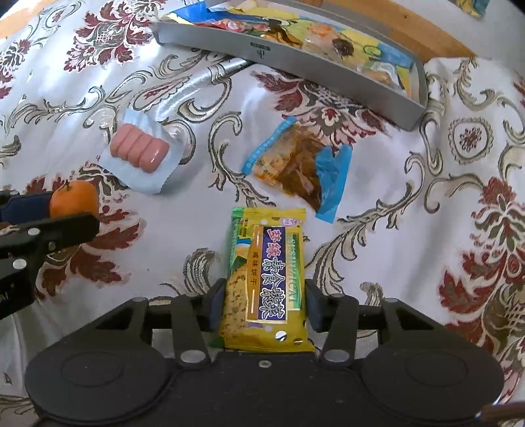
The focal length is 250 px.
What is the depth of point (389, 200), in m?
0.207
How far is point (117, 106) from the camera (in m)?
0.220
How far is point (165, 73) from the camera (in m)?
0.259
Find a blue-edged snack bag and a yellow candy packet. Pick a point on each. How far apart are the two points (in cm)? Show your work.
Blue-edged snack bag: at (292, 160), depth ≈ 20.4 cm
Yellow candy packet: at (265, 304), depth ≈ 12.6 cm
Offset across the image ≈ 10.0 cm
Depth offset = 20.4 − 12.6 = 7.8 cm
Total distance = √(offset across the image² + depth offset²) = √(10.0² + 7.8²) = 12.7 cm
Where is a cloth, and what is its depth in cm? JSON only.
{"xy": [427, 229], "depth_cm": 19.3}
